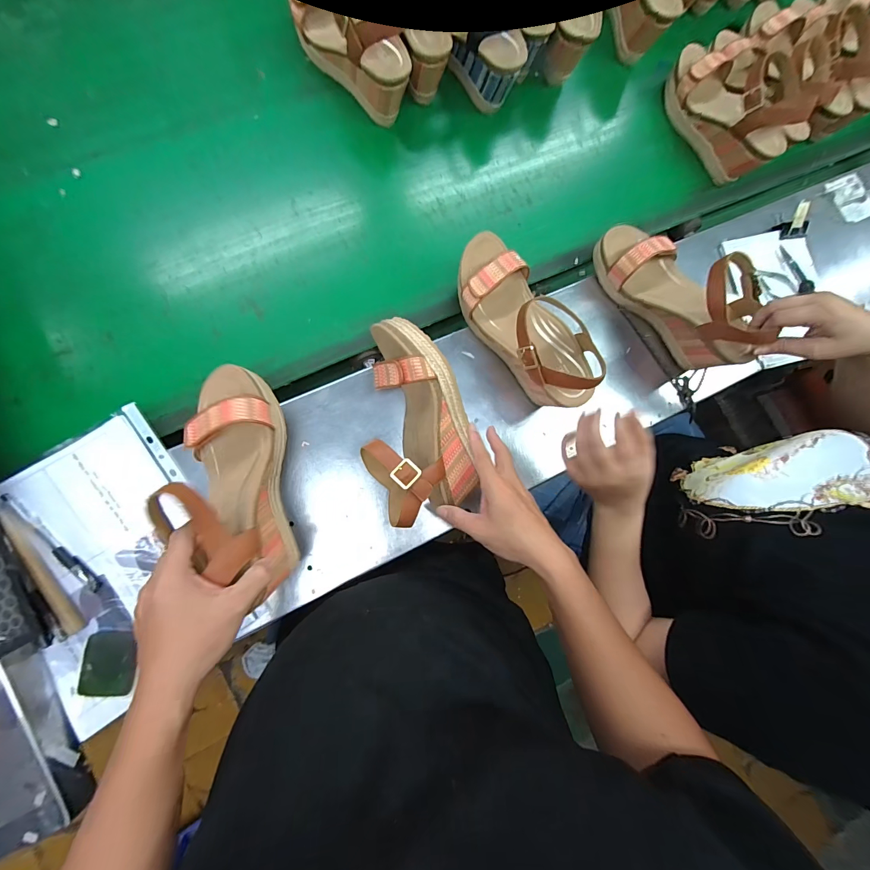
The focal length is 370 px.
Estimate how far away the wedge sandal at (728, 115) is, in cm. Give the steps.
Edges: (688, 45), (756, 168)
Real size ~ 22.4 cm
Apparent size = sqrt((756 - 688)**2 + (168 - 45)**2) = 141 px
Distance from the camera = focal length * real size / apparent size = 370 * 22.4 / 141 = 58.8 cm
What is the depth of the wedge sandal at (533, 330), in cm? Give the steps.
Edges: (463, 250), (589, 399)
Real size ~ 25.4 cm
Apparent size = sqrt((589 - 463)**2 + (399 - 250)**2) = 195 px
Distance from the camera = focal length * real size / apparent size = 370 * 25.4 / 195 = 48.2 cm
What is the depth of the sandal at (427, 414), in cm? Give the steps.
Edges: (377, 322), (437, 507)
Real size ~ 23.9 cm
Apparent size = sqrt((437 - 377)**2 + (507 - 322)**2) = 194 px
Distance from the camera = focal length * real size / apparent size = 370 * 23.9 / 194 = 45.6 cm
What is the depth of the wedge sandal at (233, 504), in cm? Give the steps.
Edges: (226, 364), (226, 584)
Real size ~ 22.0 cm
Apparent size = 584 - 364 = 220 px
Distance from the camera = focal length * real size / apparent size = 370 * 22.0 / 220 = 37.0 cm
